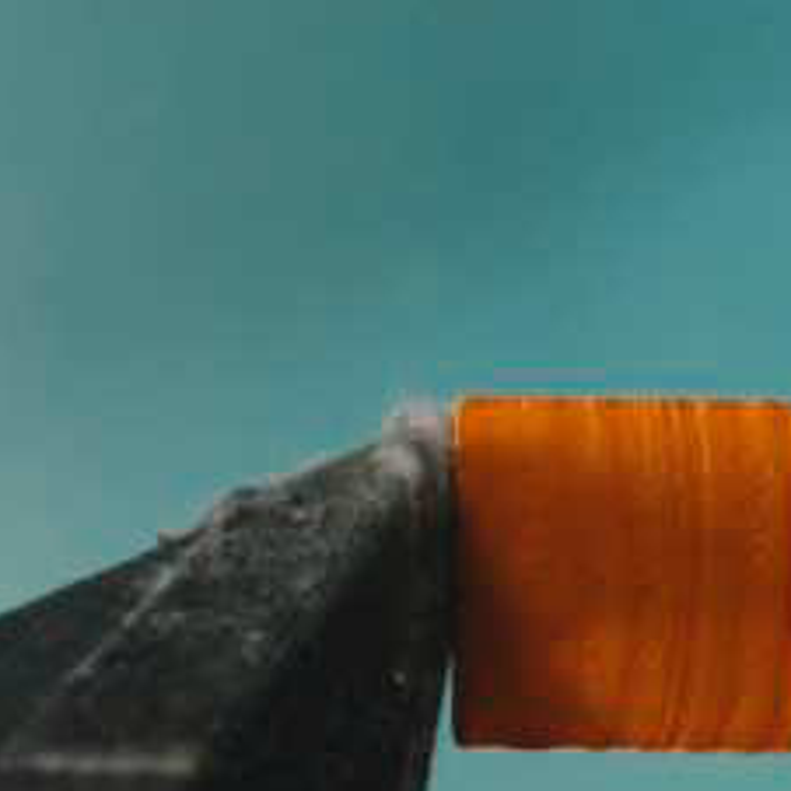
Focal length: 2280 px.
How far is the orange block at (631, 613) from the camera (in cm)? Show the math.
Actual size ≈ 2.1 cm
Opposite edges: (631, 400), (631, 747)
Size in the image = 747 − 400 = 347 px
Distance = focal length × actual size / size in the image = 2280 × 2.1 / 347 = 13.8 cm
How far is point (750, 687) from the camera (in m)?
0.14
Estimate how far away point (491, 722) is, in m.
0.14
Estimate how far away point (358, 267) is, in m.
0.31
